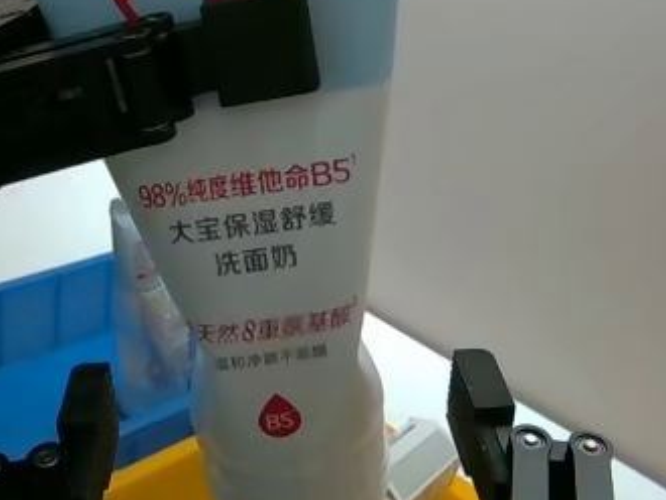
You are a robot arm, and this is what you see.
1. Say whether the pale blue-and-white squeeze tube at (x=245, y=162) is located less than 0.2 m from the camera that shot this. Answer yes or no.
Yes.
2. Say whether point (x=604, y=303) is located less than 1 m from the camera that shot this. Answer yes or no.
Yes.
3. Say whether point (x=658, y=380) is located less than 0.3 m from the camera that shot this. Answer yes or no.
No.
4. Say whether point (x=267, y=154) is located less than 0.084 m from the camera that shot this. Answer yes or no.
No.
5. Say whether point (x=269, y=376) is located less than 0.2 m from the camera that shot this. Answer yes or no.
Yes.
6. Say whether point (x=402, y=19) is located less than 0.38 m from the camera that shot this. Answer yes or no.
No.
